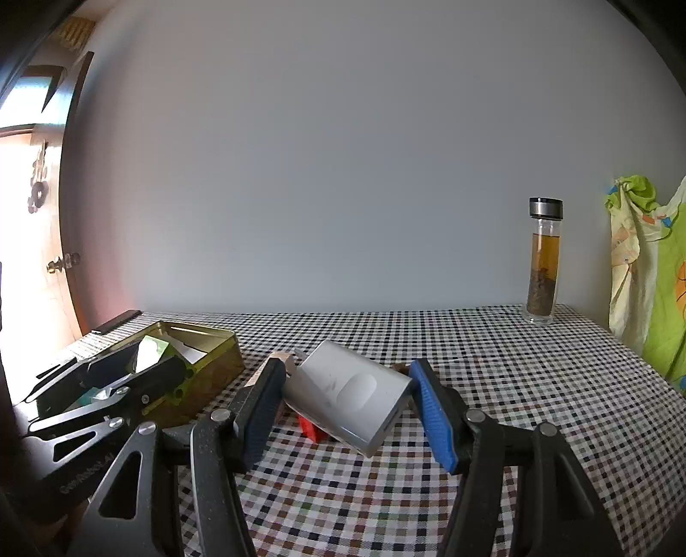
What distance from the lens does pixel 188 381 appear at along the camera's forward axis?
0.461 feet

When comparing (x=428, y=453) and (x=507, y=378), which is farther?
(x=507, y=378)

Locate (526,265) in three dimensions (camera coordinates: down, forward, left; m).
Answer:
(-0.059, 0.428, -0.360)

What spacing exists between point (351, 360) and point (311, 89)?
51.5cm

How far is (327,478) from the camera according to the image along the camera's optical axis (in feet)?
0.537

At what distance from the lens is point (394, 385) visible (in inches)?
3.89

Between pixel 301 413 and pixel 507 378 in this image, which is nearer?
pixel 301 413

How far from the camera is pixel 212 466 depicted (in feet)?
0.162

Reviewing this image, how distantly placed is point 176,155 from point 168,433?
65.9 cm

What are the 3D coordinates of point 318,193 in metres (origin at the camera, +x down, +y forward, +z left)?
(-0.187, 0.455, 0.048)

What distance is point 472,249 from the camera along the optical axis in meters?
0.440

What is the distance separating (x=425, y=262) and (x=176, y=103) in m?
0.714

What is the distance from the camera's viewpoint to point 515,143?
36.1 centimetres

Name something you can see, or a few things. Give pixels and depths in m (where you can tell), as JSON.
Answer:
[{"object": "tin", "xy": [215, 365], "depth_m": 0.270}, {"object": "small red block", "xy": [311, 428]}]

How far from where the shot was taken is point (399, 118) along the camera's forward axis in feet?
1.274

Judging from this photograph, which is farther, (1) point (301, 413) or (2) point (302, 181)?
(2) point (302, 181)

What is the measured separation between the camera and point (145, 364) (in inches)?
5.09

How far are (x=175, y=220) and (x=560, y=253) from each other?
80.3 centimetres
